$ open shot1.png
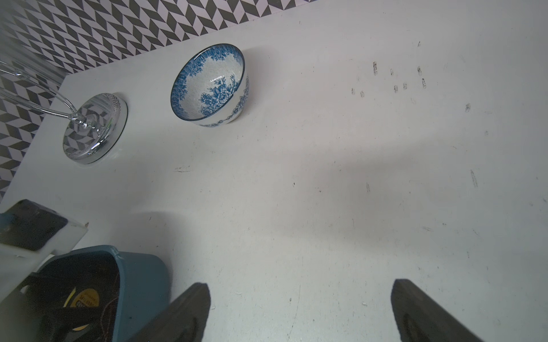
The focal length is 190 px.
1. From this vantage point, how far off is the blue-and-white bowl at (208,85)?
12.3 inches
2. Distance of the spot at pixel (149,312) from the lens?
8.1 inches
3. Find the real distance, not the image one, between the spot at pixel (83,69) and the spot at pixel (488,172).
33.4 inches
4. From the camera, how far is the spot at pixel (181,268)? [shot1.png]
9.7 inches
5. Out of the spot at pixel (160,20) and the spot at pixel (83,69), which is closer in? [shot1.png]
the spot at pixel (160,20)
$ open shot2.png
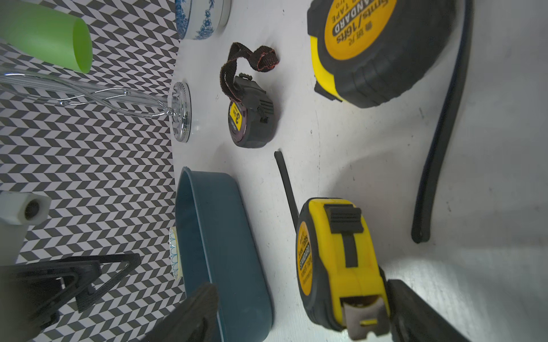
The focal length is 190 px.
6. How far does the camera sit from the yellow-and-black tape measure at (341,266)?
3.2 inches
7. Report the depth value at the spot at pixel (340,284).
3.1 inches
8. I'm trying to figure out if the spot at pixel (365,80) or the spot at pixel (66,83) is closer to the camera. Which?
the spot at pixel (365,80)
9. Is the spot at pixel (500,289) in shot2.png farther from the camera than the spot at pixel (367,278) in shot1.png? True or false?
false
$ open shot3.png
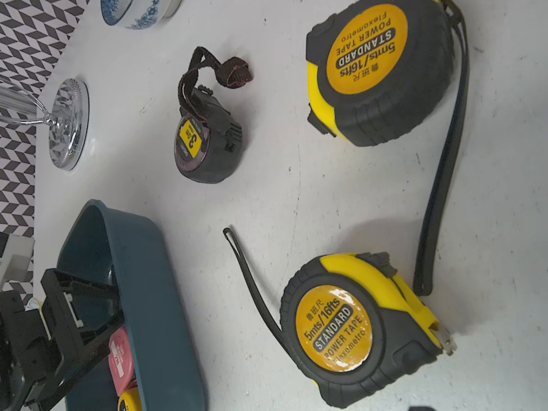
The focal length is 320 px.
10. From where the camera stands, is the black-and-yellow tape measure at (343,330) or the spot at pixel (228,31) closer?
the black-and-yellow tape measure at (343,330)
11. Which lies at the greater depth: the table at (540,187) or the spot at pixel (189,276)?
the spot at pixel (189,276)
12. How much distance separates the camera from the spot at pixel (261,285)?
8.9 inches
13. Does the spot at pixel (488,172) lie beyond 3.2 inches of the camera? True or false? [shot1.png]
true
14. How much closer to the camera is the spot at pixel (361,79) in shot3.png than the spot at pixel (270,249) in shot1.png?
2.3 inches
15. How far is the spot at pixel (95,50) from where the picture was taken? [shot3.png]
18.6 inches
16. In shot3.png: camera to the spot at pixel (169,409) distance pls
8.0 inches
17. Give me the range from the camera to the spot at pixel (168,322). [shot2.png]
2.6 inches
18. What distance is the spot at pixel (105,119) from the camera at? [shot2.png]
24.6 inches
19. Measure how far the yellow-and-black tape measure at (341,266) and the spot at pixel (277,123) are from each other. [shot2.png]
5.8 inches
